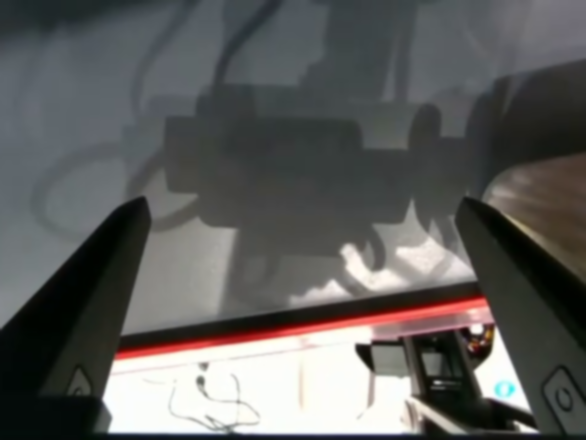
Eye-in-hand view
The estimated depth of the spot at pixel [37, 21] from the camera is 15.0 centimetres.
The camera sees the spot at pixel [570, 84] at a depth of 15.2 centimetres.
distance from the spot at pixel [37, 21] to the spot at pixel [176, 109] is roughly 6.2 centimetres
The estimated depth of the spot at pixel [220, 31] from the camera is 15.0 centimetres.
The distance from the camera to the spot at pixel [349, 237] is 16.9 centimetres.
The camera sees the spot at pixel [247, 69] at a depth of 15.3 centimetres.
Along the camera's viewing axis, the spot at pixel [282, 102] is 15.6 centimetres out.
